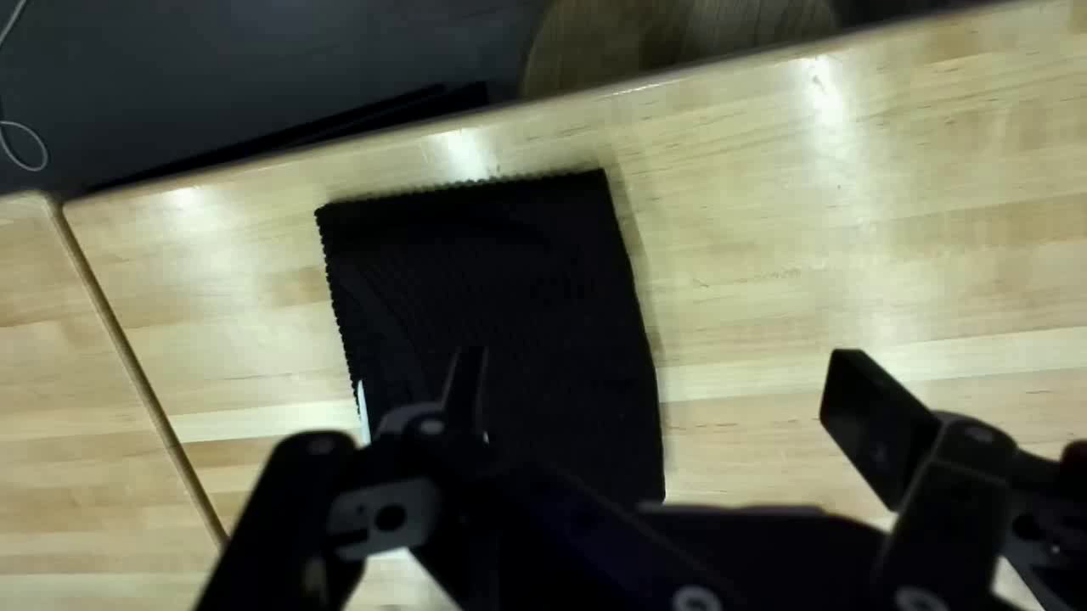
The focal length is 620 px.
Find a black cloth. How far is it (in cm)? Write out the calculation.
Pixel: (481, 264)
Opposite edges: (350, 371), (643, 331)
Apparent size = sqrt((643 - 350)^2 + (371 - 331)^2) = 296 px
True size ≈ 19.3 cm
Distance = focal length * true size / apparent size = 620 * 19.3 / 296 = 40.4 cm
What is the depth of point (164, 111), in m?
1.281
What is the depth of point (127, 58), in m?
1.256
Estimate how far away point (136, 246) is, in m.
0.441
